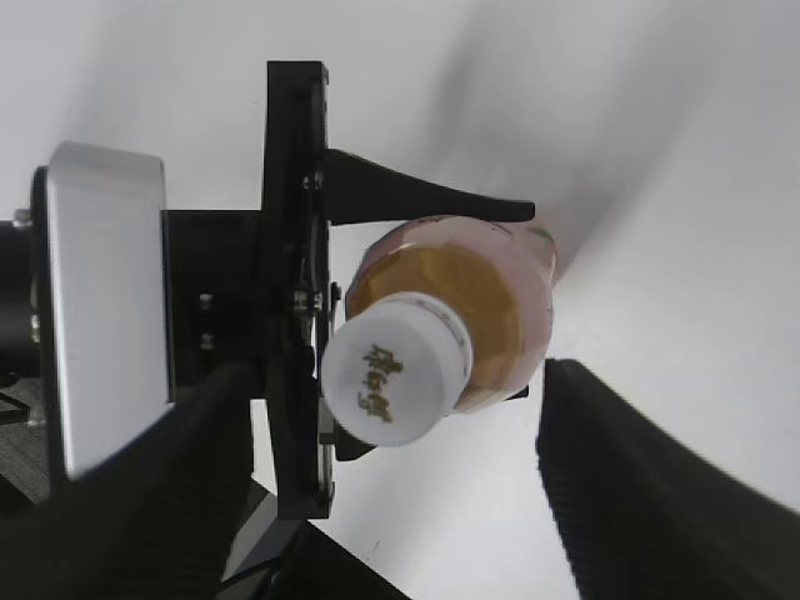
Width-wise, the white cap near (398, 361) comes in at 33 millimeters.
